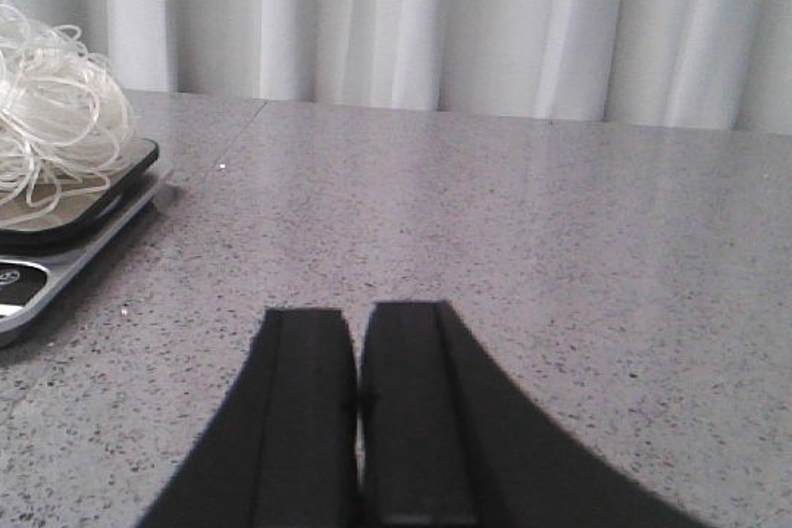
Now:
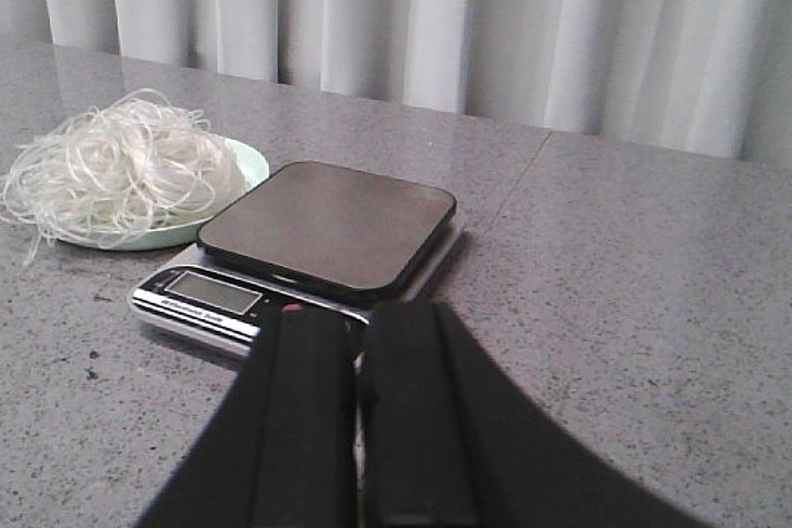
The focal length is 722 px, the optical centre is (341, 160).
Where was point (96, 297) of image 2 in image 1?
out of view
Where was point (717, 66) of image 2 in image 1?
[408, 26]
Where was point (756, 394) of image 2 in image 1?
[465, 281]
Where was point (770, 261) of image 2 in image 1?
[468, 180]
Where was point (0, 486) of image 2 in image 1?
out of view
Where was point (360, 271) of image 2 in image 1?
[36, 216]
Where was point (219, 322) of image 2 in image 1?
out of view
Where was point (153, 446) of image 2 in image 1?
out of view
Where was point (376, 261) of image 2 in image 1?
[58, 205]
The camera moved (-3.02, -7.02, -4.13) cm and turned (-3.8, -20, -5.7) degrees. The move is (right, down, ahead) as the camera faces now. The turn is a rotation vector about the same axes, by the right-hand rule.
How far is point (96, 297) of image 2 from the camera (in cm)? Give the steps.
In image 1: out of view, so can't triangulate
Depth by eye ≈ 45.4 cm
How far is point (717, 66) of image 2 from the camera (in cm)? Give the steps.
In image 1: (408, 26)
Lens distortion: small
Corrected for the turn = (408, 26) rotated by (3.8, 20, 5.7) degrees = (703, -20)
Parallax in y = -20 - 66 = -86 px
Pixels from centre = -20 - 160 = -180 px
Depth = (focal length * move down - pixels from centre * move ahead) / parallax = (722 * (-7.02) - (-180) * (-4.13)) / (-86) = (-5068.44 - 743.4) / (-86) = -5811.84 / (-86) = 67.6 cm
